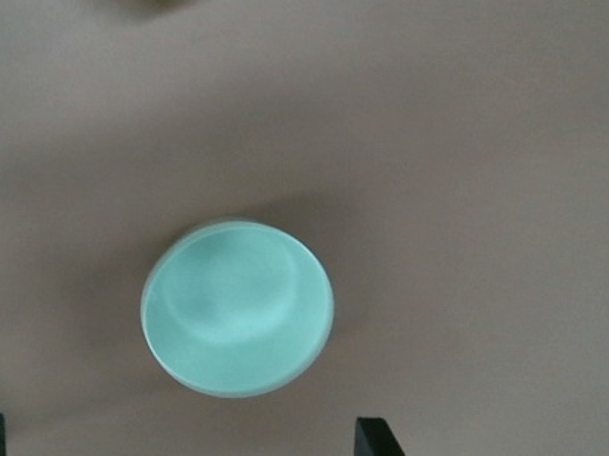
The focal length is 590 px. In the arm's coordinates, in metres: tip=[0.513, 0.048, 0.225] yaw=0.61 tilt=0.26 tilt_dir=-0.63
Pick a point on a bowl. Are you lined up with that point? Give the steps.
Bowl: at (235, 308)
Where the gripper would land: (171, 181)
Offset right in the picture: about 0.041 m
Offset up in the picture: about -0.097 m
Picture right, in the arm's axes = (cos(yaw), sin(yaw)) = (cos(0.61), sin(0.61)) = (0.820, 0.573)
Picture up, in the arm's axes = (-sin(yaw), cos(yaw)) = (-0.573, 0.820)
Move = offset right * picture right + offset up * picture up = 0.041 * (0.820, 0.573) + (-0.097) * (-0.573, 0.820) = (0.089, -0.056) m
Goal = tip + move = (0.513, 0.048) + (0.089, -0.056) = (0.602, -0.008) m
Distance to move = sqrt(0.089^2 + (-0.056)^2) = 0.105 m
Lined up (within 0.02 m)? 0.105 >= 0.02, so no
